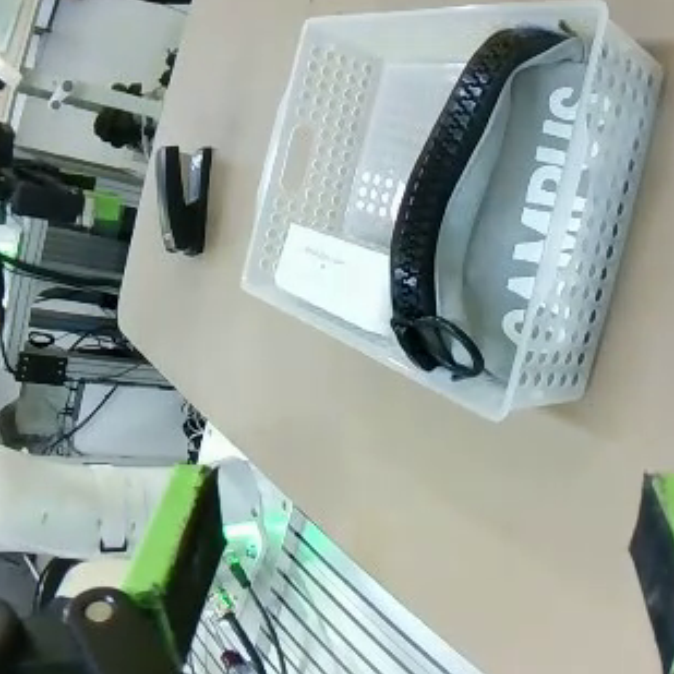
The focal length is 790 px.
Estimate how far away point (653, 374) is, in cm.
39.1
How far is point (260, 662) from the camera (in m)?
0.830
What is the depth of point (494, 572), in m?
0.451
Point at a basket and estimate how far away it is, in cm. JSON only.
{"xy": [304, 131], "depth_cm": 59.3}
